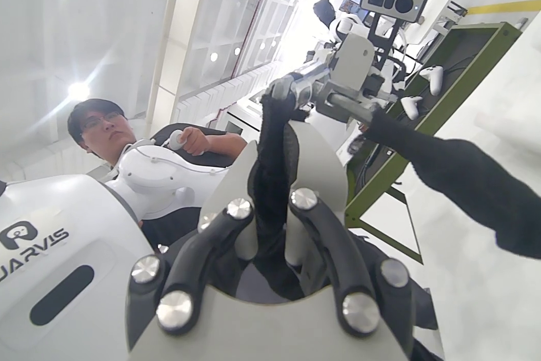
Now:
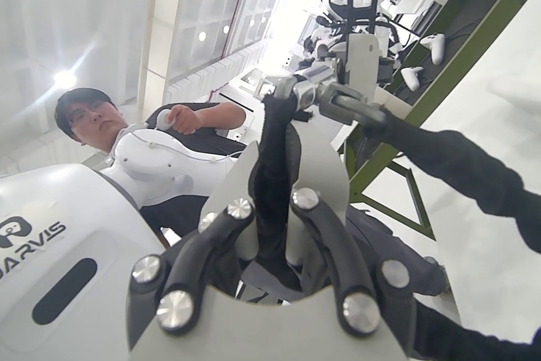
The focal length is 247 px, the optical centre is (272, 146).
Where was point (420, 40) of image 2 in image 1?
[420, 71]
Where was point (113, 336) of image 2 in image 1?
[103, 342]
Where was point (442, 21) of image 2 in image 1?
[441, 55]
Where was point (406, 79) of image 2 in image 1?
[406, 108]
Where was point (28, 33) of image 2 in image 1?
[48, 45]
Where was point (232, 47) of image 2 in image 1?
[242, 68]
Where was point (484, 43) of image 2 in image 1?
[479, 78]
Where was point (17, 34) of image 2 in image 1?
[36, 46]
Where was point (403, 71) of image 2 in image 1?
[403, 100]
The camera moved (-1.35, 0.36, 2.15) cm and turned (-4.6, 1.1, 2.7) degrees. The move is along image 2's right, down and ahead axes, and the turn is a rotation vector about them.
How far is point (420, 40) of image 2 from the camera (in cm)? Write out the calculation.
In image 1: (420, 71)
Lens distortion: small
With the camera's turn undone = (420, 71) rotated by (4.6, -1.1, -2.7) degrees = (414, 43)
Parallax in x = 414 − 420 = -6 px, too small to triangulate
Depth ≈ 82.7 cm
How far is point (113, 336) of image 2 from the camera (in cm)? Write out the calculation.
In image 1: (103, 342)
Lens distortion: too large to triangulate
Depth ≈ 24.0 cm
